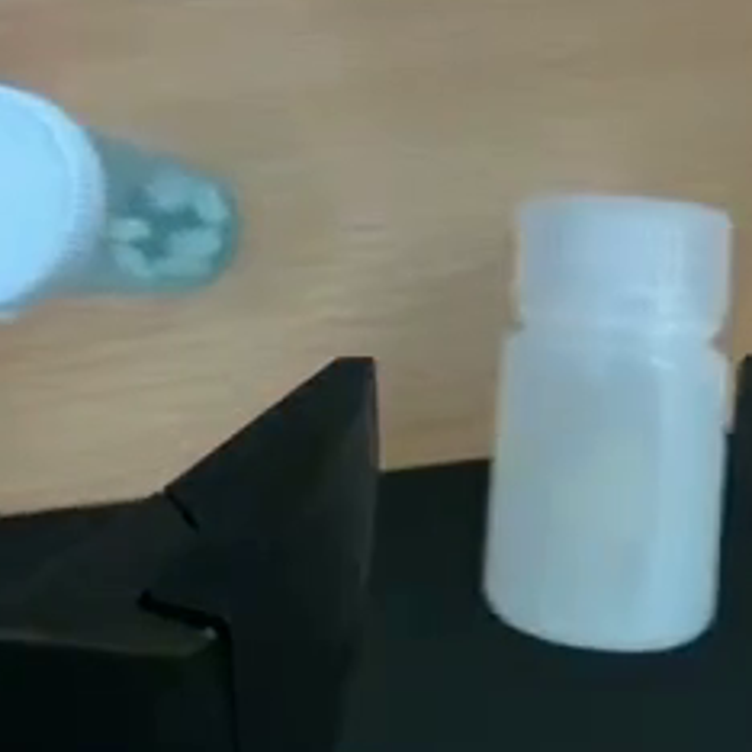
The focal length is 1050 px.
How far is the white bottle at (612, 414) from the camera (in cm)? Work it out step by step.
Real size ~ 6.1 cm
Opposite edges: (594, 647), (629, 198)
Size in pixels = sqrt((629 - 594)**2 + (647 - 198)**2) = 450 px
Depth = focal length * real size / size in pixels = 1050 * 6.1 / 450 = 14.2 cm
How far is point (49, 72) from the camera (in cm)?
18.6
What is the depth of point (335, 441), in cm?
8.5
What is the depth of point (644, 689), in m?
0.19
